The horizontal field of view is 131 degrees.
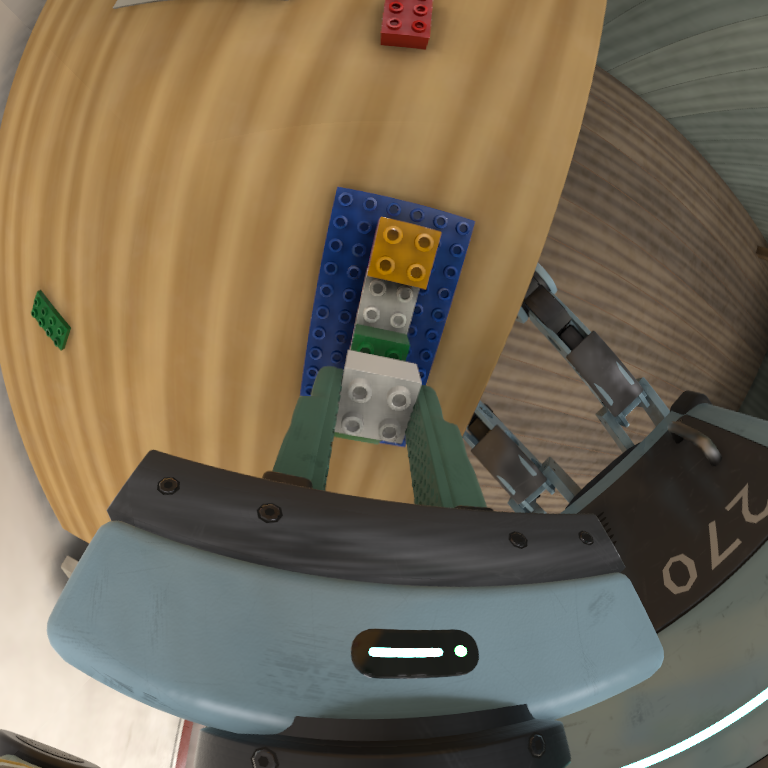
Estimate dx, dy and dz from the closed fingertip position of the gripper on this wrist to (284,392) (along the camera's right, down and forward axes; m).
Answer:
(-0.078, 0.002, 0.115)

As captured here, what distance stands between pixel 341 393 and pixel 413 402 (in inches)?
1.18

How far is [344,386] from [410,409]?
0.03m

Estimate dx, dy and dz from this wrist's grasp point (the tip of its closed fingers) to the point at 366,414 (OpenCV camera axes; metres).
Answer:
(-0.003, 0.008, -0.011)

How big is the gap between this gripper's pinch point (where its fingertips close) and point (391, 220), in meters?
0.09

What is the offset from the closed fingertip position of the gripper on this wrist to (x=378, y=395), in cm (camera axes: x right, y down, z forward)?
(0.2, 0.0, -1.6)

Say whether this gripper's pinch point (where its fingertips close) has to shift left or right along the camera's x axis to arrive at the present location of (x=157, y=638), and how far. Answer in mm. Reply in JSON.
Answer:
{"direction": "left", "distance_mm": 26}

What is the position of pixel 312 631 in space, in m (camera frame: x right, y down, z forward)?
(-0.010, 0.034, 0.037)

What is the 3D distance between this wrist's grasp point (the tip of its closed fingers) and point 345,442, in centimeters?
15.0

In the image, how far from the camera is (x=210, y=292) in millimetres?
227

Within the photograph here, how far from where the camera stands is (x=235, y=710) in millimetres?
24

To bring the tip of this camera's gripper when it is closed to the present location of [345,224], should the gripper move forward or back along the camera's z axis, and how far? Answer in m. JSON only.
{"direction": "forward", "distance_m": 0.048}

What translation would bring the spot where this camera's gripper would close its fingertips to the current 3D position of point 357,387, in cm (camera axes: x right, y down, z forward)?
(-0.6, -0.4, -1.8)

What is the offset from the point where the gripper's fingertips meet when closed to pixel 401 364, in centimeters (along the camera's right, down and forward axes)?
(1.2, -1.4, -0.5)

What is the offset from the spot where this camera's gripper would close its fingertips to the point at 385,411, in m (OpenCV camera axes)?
(0.005, 0.007, -0.012)

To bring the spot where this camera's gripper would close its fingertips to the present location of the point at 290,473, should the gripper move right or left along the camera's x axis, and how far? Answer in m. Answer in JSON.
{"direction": "left", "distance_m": 0.020}

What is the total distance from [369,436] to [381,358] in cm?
3.5

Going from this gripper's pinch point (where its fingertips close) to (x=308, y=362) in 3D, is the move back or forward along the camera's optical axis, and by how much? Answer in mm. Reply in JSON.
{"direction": "forward", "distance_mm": 97}

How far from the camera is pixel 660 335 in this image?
1.03 metres

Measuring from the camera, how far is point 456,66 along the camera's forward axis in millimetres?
155
